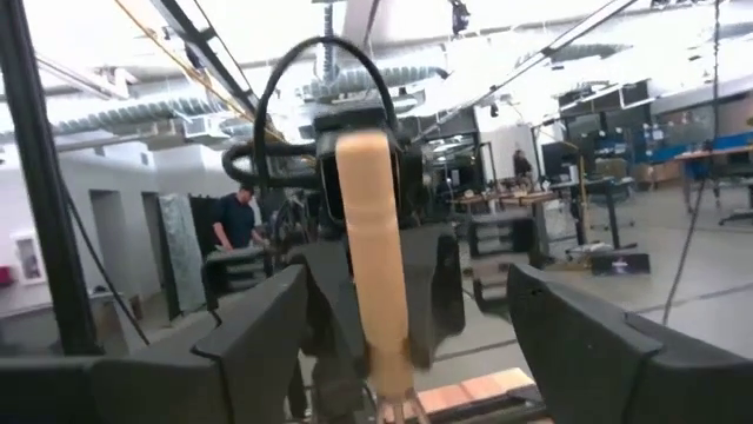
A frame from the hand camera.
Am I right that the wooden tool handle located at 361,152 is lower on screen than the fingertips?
no
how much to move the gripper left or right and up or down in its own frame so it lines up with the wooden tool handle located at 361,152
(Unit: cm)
1.4 to the left, 3.4 up
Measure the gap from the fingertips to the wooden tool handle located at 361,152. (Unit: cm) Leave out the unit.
3.9
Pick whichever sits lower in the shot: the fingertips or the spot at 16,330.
the spot at 16,330
